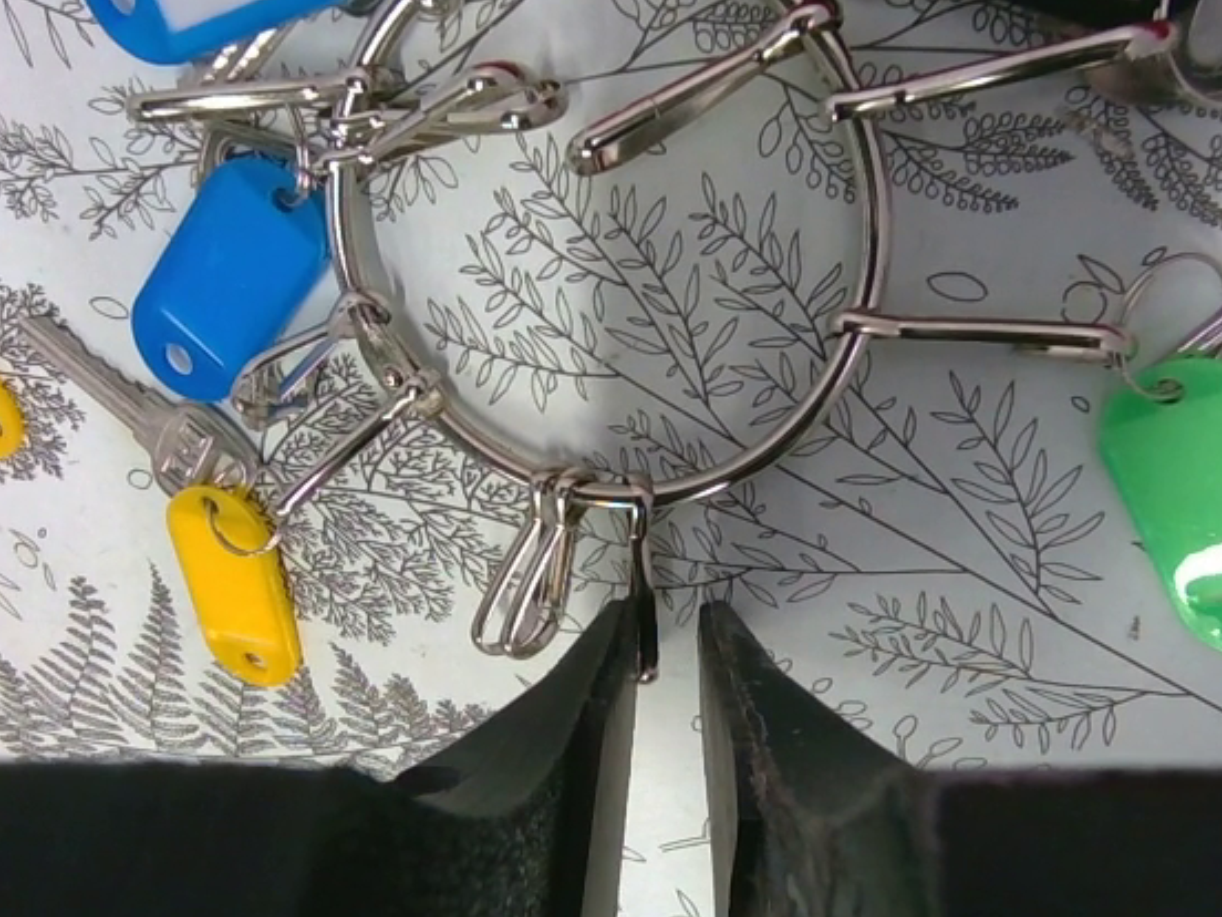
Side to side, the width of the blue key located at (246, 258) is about 0.023 m.
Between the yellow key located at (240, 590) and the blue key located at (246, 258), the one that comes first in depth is the blue key.
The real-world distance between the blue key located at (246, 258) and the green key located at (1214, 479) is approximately 0.147 m.
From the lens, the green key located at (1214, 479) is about 0.114 m away.
